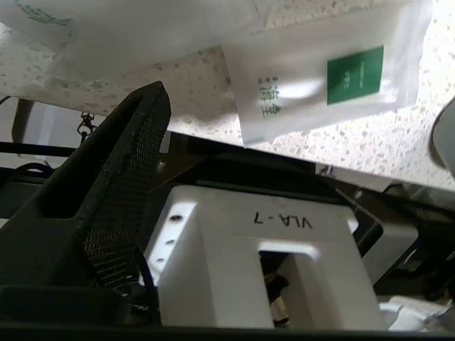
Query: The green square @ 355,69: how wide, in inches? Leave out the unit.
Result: 1.1
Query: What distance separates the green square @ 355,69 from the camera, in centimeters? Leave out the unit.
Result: 19.4
